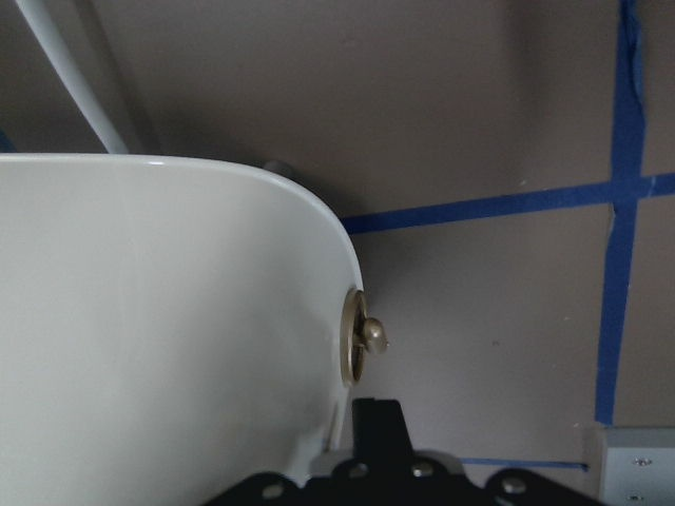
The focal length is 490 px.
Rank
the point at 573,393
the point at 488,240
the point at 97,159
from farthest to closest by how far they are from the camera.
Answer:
the point at 573,393, the point at 488,240, the point at 97,159

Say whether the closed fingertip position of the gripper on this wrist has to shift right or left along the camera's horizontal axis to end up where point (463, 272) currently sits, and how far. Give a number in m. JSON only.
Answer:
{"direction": "right", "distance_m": 0.043}

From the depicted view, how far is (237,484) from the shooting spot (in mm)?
108

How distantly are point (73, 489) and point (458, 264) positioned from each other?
0.18 m

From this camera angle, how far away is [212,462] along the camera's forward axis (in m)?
0.19

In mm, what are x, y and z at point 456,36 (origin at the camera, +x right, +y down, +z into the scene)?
(34, -64, 147)

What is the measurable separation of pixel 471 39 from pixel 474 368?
0.611 feet

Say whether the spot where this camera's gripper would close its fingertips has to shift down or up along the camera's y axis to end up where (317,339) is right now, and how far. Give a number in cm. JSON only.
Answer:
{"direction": "up", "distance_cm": 2.6}

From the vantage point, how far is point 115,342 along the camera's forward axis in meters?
0.20

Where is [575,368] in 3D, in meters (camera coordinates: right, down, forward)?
(0.123, 0.063, 0.259)

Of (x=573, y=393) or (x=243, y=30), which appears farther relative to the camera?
(x=573, y=393)

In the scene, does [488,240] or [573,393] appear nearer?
[488,240]

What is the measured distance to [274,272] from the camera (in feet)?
0.62

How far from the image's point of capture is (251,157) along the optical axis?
0.19m

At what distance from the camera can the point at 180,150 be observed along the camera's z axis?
19.8 cm

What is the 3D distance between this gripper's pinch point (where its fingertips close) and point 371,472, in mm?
48

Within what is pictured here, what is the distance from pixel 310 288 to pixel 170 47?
0.10m

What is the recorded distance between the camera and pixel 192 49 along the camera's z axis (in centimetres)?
16.5

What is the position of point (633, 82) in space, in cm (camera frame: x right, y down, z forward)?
(8.8, -5.1, 14.8)

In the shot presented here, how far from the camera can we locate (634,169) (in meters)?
0.17

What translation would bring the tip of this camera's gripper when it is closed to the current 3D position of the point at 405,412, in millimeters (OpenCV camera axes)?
(31, 49, 168)

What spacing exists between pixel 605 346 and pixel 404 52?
0.588 ft

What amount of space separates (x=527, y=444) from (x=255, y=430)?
0.22m

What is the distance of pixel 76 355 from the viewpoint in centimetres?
19.9

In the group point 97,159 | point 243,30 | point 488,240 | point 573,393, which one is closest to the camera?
point 243,30

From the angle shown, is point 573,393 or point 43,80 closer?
point 43,80
